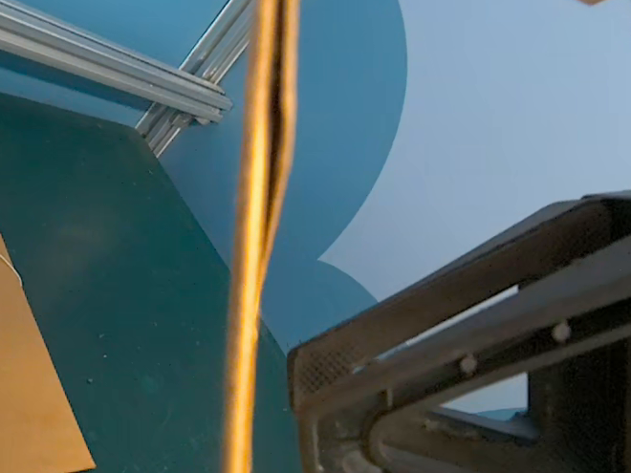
Find the depth of the spot at pixel (425,462). Measure in centimeters.
13.6
How far away does the spot at pixel (370,398) sit from the point where this was shot? Measure in centimeters.
13.6
How much distance lies between the spot at pixel (441,10) and the spot at pixel (370,398), point to point? Measure in centimeters.
60.0
What is the distance between the camera and the spot at pixel (300,140)? Measure in centimeters.
73.3
